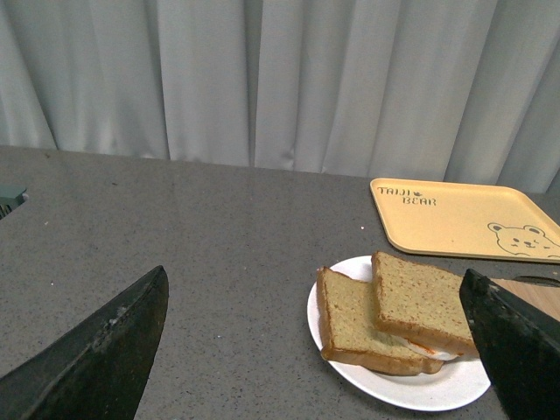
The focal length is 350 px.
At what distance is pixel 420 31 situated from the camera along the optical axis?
1.871 ft

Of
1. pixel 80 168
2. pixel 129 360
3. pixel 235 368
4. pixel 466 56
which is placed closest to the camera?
pixel 129 360

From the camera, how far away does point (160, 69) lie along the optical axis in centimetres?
65.8

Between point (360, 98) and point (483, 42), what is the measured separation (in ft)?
0.70

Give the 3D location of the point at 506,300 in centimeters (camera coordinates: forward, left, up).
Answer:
(8.2, -5.4, -2.0)

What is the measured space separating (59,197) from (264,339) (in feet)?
1.52

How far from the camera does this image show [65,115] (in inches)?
28.74

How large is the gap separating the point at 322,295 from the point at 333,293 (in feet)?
0.04

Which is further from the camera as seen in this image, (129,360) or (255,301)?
(255,301)

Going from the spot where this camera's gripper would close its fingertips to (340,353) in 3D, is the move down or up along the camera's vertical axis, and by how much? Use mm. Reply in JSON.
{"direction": "down", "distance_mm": 112}

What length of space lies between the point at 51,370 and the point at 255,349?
33.2 centimetres

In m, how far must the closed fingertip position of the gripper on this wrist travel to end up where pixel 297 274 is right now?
0.38

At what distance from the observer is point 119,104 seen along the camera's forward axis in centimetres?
68.2

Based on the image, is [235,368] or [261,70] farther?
[261,70]

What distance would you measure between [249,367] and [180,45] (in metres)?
0.55

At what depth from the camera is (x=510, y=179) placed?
731 mm

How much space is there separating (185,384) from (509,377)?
1.049ft

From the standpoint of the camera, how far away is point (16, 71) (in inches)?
26.19

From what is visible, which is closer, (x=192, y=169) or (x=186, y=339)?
(x=186, y=339)

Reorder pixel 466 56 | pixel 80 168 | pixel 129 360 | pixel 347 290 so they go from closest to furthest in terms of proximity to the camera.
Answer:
pixel 129 360 → pixel 347 290 → pixel 466 56 → pixel 80 168

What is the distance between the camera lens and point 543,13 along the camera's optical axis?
55.1cm

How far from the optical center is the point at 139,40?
0.62 metres

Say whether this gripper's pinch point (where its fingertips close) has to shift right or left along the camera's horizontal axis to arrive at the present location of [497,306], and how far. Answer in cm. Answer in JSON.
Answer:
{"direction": "right", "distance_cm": 4.2}

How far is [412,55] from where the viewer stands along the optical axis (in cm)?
59.1

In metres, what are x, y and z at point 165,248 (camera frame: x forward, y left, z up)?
(0.508, 0.166, -0.048)

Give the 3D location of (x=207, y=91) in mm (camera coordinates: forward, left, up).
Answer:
(657, 135, 233)

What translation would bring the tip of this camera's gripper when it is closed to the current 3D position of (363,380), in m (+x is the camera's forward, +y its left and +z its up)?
(0.222, -0.068, -0.136)
